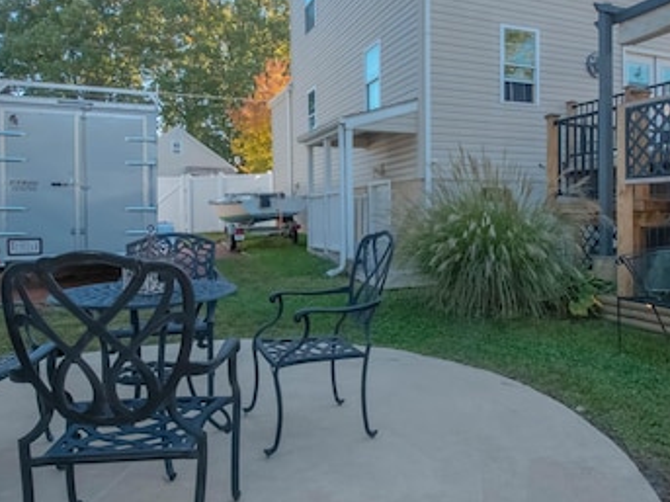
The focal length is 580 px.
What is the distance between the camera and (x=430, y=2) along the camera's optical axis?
819 cm

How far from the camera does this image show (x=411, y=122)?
334 inches

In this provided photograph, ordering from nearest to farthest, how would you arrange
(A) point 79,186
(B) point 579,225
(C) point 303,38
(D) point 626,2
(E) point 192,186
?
(B) point 579,225 → (A) point 79,186 → (D) point 626,2 → (C) point 303,38 → (E) point 192,186

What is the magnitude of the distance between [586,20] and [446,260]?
6181mm

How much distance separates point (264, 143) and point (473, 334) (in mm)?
21181

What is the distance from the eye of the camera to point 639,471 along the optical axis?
2514mm

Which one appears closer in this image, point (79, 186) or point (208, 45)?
point (79, 186)

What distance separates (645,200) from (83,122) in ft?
21.3

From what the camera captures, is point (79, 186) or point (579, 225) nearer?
point (579, 225)

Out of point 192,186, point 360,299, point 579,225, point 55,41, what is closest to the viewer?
point 360,299

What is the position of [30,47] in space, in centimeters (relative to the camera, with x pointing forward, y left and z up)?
(2472, 1254, 846)

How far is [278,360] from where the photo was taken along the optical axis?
9.51 ft

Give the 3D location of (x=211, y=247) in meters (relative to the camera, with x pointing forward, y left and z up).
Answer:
(3.78, 0.77, 0.03)

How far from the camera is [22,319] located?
186 cm

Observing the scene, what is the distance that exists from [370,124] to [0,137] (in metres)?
4.66

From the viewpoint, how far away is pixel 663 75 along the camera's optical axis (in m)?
9.78

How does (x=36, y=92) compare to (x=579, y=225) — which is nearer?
(x=579, y=225)

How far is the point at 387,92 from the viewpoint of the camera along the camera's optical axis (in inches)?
368

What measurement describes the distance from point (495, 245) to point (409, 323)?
111 centimetres

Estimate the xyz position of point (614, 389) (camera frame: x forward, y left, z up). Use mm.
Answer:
(3574, -1742, -857)

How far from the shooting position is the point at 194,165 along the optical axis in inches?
981

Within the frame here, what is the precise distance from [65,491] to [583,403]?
2691mm

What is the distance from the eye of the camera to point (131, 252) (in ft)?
13.5
